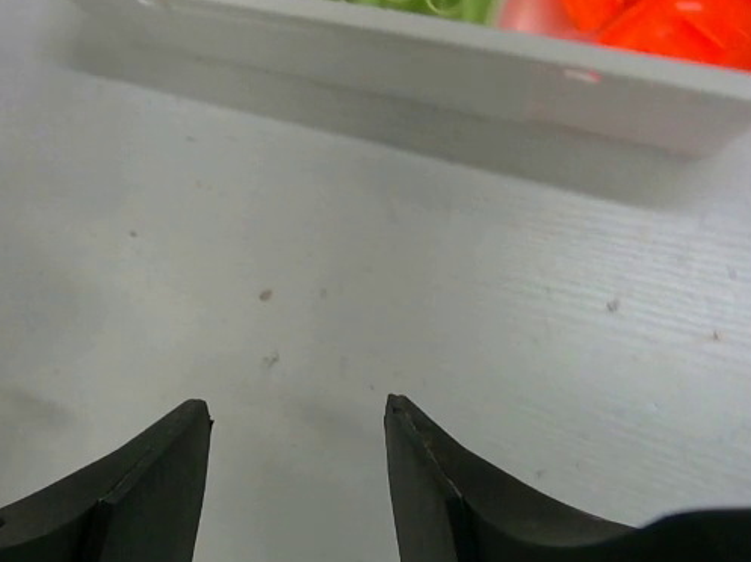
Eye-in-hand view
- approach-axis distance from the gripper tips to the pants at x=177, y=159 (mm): not found
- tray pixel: x=405, y=61
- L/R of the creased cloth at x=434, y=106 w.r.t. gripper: not in this picture
